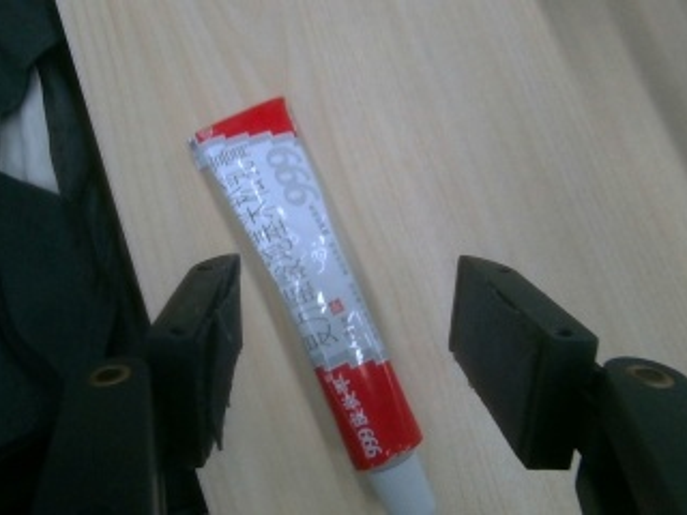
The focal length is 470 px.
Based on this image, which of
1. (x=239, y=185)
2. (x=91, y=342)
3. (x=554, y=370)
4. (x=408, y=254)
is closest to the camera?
(x=554, y=370)

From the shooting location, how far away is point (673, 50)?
16.8 cm

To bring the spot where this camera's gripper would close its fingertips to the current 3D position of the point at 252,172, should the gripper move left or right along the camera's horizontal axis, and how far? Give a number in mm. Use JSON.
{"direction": "left", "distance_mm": 25}

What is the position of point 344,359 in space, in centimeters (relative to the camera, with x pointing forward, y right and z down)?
(13.4, 0.0, 2.9)

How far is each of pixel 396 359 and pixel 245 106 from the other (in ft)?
0.31

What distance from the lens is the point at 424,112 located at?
0.513ft

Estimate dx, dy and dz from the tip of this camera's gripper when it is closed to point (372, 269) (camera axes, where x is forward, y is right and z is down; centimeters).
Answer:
(3.5, 1.0, -0.3)

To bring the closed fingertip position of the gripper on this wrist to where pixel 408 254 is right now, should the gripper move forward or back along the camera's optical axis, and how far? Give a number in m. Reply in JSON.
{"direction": "forward", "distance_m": 0.037}

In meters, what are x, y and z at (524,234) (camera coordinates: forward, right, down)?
(0.154, 0.058, -0.007)

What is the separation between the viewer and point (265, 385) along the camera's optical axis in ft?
0.46

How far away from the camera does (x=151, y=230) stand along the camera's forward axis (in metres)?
0.14

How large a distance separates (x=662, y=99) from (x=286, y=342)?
14.9 centimetres

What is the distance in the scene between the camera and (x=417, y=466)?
13.9cm

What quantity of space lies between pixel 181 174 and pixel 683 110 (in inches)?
6.62

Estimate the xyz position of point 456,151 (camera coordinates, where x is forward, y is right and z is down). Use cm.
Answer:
(15.6, 3.6, -3.5)

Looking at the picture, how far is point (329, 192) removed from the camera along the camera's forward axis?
149mm

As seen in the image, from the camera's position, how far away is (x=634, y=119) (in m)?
0.16

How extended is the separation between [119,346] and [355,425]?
0.476 ft

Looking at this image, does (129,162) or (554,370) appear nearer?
(554,370)

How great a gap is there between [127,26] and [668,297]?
0.20m

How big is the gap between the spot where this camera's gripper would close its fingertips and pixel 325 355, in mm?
31

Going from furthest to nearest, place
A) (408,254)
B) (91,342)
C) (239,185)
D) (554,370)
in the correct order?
(91,342) > (408,254) > (239,185) > (554,370)

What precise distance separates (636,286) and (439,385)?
71 mm

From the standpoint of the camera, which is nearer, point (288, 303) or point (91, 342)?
point (288, 303)

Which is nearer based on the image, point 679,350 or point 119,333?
point 679,350

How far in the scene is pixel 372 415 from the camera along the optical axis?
0.13 m

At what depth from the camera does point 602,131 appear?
16.2 cm
